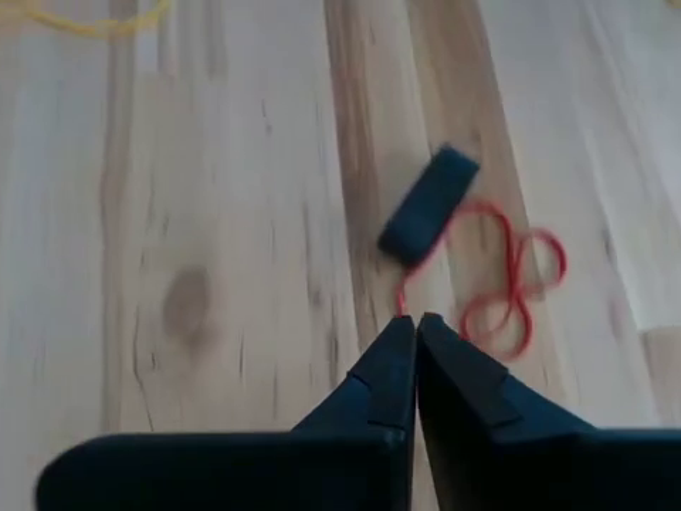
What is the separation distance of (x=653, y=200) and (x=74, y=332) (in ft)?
0.89

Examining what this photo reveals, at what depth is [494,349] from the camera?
19.3 cm

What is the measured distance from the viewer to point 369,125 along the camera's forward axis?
0.22 meters

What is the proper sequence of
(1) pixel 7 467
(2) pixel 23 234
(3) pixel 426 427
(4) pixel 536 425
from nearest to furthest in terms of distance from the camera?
1. (4) pixel 536 425
2. (3) pixel 426 427
3. (1) pixel 7 467
4. (2) pixel 23 234

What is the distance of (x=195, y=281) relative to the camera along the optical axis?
0.19 m

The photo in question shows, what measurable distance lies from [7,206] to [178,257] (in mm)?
67

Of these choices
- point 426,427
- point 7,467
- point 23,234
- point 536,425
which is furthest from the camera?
point 23,234

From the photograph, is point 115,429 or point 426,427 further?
point 115,429

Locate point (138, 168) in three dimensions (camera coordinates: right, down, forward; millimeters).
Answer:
(-83, -36, 197)

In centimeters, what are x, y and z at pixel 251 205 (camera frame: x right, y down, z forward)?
(-3.7, -2.1, 19.9)

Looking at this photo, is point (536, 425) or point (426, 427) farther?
point (426, 427)

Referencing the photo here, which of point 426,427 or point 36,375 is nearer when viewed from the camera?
point 426,427

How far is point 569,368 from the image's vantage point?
0.637 feet

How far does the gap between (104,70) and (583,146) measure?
0.765ft

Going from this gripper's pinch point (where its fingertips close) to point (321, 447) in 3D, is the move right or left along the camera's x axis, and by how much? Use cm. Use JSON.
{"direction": "left", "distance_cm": 2.1}

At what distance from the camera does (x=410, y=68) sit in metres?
0.23

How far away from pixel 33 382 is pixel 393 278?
0.453ft

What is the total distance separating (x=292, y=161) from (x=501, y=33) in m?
0.14

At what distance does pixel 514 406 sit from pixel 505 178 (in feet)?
0.58

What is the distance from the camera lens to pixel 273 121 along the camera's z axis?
0.696ft

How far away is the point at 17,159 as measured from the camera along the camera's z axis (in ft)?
0.63

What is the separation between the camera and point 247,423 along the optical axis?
173mm

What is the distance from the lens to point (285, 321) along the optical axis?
7.32 inches

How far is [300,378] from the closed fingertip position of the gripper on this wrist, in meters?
0.09

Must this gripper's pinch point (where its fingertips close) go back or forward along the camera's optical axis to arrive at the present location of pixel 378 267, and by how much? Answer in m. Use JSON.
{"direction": "forward", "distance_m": 0.089}

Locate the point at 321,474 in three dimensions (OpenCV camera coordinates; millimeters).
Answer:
(-1, 17, 35)

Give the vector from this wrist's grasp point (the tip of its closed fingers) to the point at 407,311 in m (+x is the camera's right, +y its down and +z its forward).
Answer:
(0.010, 0.005, 0.085)
